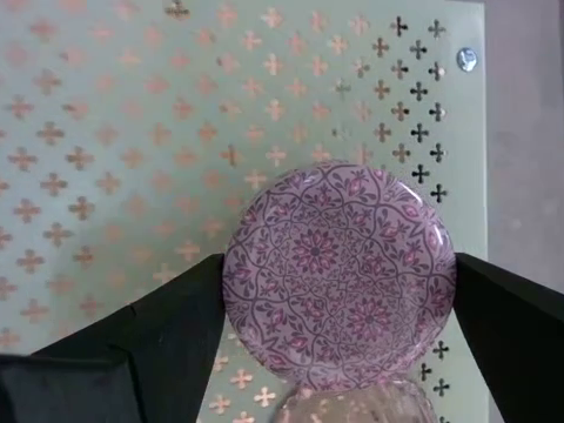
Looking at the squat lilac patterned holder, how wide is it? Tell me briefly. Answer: Maybe 59 mm.
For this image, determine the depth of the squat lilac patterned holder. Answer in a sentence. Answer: It's 98 mm away.
